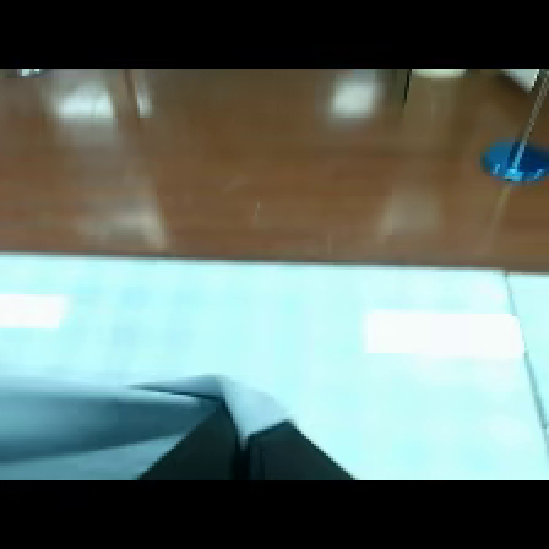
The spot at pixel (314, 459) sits 14.6 cm from the camera.
